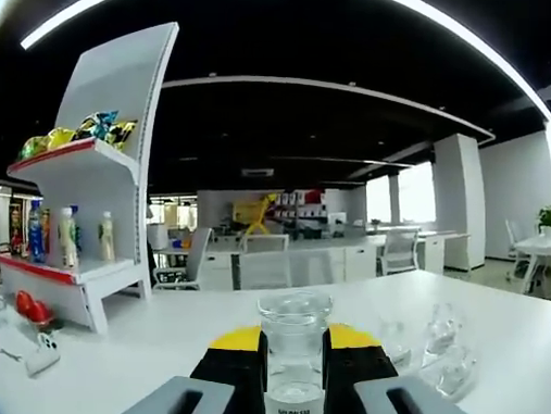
The Euclidean distance from the surface at x=386, y=329 to the surface at x=104, y=127 measures 91.6 centimeters.
The range from the camera to the surface at x=155, y=48 is 81.7 centimeters.
Given the surface at x=104, y=127 and the surface at x=177, y=208, the farther one from the lens is the surface at x=177, y=208.
Of the surface at x=434, y=386 and the surface at x=427, y=299, the one with the larger depth is the surface at x=427, y=299.
The surface at x=241, y=270 sits 101.8 centimeters from the camera.
The surface at x=386, y=329 has a depth from the camera of 25.2 centimeters.
Measured point to point, the surface at x=434, y=386 and the surface at x=427, y=299 are 54.9 centimeters apart.
